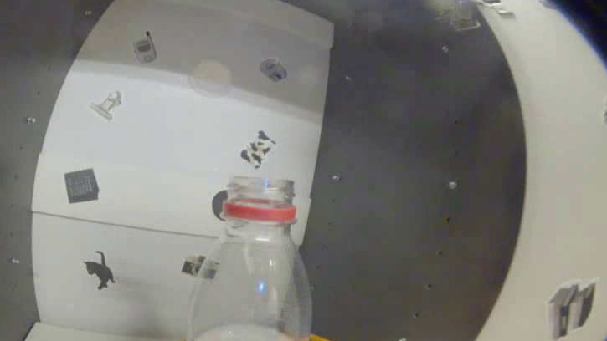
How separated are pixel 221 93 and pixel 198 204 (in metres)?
0.169

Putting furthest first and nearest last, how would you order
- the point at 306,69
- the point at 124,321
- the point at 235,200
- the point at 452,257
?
1. the point at 306,69
2. the point at 124,321
3. the point at 452,257
4. the point at 235,200

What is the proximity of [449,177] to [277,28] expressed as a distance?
1.184 feet

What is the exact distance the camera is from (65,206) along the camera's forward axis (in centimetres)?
21.1

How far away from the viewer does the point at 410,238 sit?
22.6 cm

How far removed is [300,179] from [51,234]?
0.341 meters

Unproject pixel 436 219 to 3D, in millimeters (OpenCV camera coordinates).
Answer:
(118, 42, 209)

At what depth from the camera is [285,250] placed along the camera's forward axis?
4.23 inches

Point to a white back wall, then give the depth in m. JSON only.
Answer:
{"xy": [181, 145], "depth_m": 0.298}

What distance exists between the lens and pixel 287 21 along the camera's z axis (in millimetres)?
400

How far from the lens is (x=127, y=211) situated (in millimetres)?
255

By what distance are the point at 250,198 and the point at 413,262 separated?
0.181m

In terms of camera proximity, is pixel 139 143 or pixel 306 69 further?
pixel 306 69

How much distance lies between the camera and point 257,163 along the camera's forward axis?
0.352 metres

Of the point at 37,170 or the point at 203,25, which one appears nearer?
the point at 37,170

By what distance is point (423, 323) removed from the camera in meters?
0.177

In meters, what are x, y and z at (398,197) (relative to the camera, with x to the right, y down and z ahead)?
(0.095, 0.027, 0.254)

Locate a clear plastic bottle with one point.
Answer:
[248, 296]

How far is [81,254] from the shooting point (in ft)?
0.706
